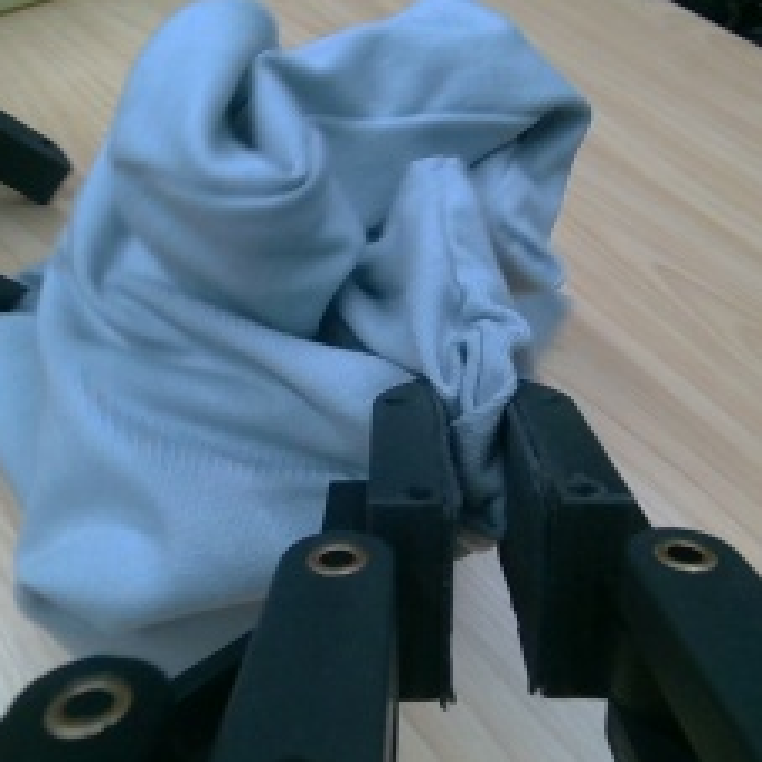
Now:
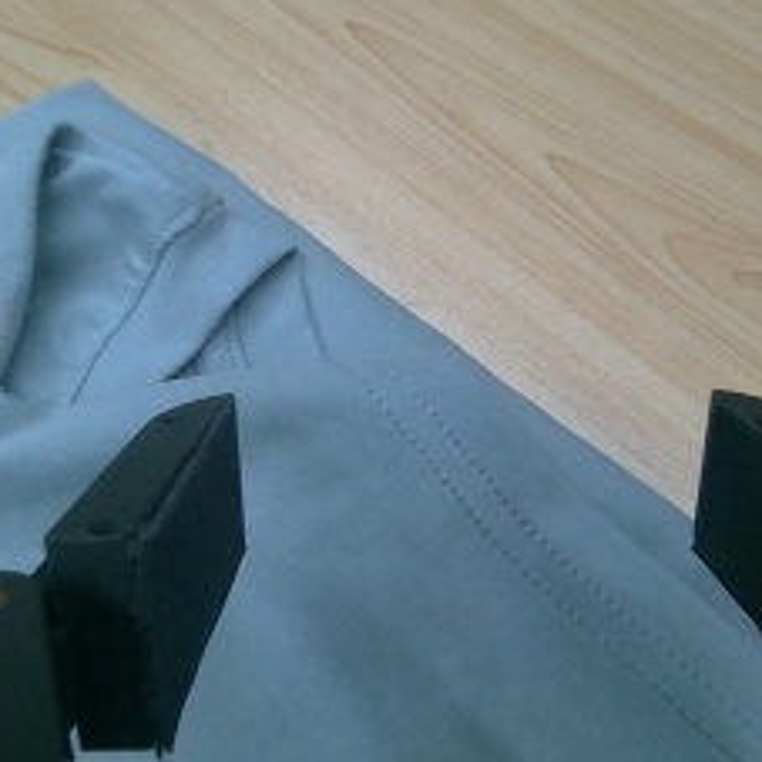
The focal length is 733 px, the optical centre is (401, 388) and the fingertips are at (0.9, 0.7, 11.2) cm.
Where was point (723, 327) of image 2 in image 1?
out of view
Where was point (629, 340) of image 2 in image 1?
[706, 389]
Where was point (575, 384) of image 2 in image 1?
[666, 411]
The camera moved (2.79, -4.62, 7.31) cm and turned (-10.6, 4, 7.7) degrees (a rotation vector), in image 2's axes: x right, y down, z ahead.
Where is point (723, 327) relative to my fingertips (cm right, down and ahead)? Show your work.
In image 1: out of view, so can't triangulate
Depth by eye ≈ 17.7 cm
Right of the camera = (x - centre x) × depth / focal length = (723 - 401) × 17.7 / 733 = 7.8 cm
Down from the camera = (y - centre y) × depth / focal length = (327 - 388) × 17.7 / 733 = -1.5 cm
From the fingertips = (right, down, depth) - fingertips = (7.8, -1.5, 17.7) - (0.9, 0.7, 11.2) = (6.9, -2.2, 6.5) cm
Between the fingers? no
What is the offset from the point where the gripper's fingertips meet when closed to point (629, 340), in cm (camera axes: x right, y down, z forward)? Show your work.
In image 1: (706, 389)
Lens distortion: small
With the camera's turn undone = (706, 389) rotated by (10.6, -4, -7.7) degrees = (642, 216)
Shift in y = 216 - 340 = -124 px
Pixels from centre = 216 - 388 = -172 px
Depth = (focal length × move down - pixels from centre × move ahead) / shift = (733 × (-4.62) - (-172) × 7.31) / (-124) = (-3386.46 - (-1257.32)) / (-124) = -2129.14 / (-124) = 17.2 cm
Right of the camera = (x - centre x) × depth / focal length = (629 - 401) × 17.2 / 733 = 5.4 cm
Down from the camera = (y - centre y) × depth / focal length = (340 - 388) × 17.2 / 733 = -1.1 cm
From the fingertips = (right, down, depth) - fingertips = (5.4, -1.1, 17.2) - (0.9, 0.7, 11.2) = (4.5, -1.8, 6.0) cm
Between the fingers? no
